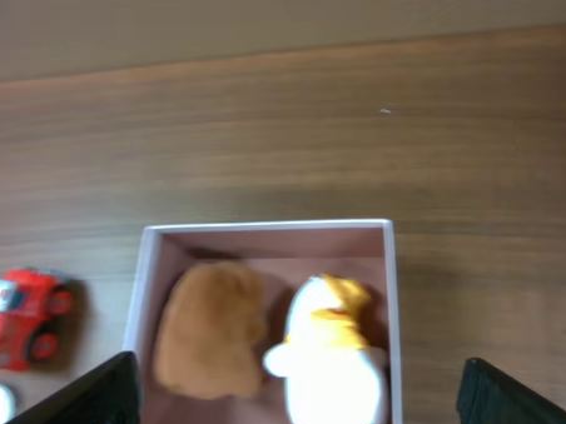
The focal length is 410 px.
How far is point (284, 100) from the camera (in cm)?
46.7
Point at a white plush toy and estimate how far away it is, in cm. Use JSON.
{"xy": [326, 360], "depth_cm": 29.5}
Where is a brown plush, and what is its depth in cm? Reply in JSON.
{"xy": [212, 329], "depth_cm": 30.1}
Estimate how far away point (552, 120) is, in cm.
40.7
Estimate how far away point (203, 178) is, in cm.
44.5
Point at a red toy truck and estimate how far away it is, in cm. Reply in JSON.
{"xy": [3, 337], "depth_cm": 35.0}
